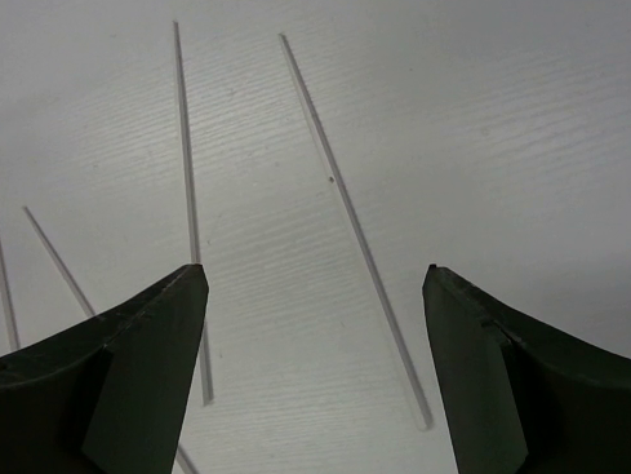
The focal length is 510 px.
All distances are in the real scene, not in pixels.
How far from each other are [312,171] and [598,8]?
0.16m

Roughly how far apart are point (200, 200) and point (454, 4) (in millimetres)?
177

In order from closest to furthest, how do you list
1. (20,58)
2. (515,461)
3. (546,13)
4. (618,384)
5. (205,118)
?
(618,384), (515,461), (546,13), (205,118), (20,58)

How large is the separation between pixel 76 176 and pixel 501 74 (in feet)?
0.85

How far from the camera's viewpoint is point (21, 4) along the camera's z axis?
0.32 m

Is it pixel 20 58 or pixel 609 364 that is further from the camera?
pixel 20 58

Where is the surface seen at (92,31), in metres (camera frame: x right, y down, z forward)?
(-0.139, -0.128, 0.306)

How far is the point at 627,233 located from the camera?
0.807ft

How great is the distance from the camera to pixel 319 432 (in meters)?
0.30

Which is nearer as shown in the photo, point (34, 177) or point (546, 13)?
point (546, 13)

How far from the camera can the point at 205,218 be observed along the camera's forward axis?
0.992 feet

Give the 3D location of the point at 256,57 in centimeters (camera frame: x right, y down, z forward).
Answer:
(-3.4, -10.2, 28.2)

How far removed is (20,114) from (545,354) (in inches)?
13.88

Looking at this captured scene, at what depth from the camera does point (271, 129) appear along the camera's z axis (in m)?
0.28

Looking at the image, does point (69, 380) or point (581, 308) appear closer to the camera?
point (69, 380)

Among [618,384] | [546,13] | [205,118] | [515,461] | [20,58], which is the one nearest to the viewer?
[618,384]

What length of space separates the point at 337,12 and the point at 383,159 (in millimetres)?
83

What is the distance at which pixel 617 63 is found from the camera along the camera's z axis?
0.778 feet

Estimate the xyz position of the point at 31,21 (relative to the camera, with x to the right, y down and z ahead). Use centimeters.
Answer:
(-18.4, -13.9, 31.6)

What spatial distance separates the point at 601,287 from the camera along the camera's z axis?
252mm

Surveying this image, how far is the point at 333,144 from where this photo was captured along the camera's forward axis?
27.7 cm

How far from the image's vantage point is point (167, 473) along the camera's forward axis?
0.385ft

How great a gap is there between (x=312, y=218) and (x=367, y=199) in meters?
0.03
